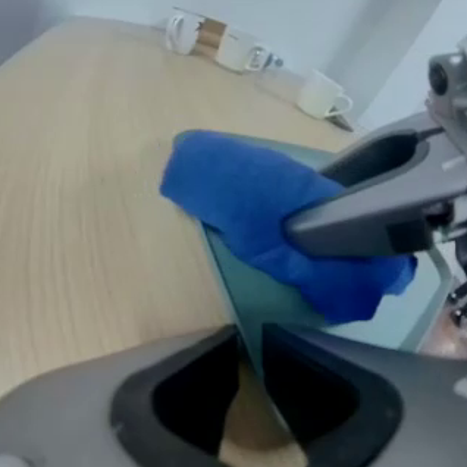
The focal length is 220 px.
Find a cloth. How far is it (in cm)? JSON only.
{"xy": [238, 187], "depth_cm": 12.0}
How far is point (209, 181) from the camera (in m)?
0.123
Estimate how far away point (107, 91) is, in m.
0.218
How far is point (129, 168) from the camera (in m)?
0.158
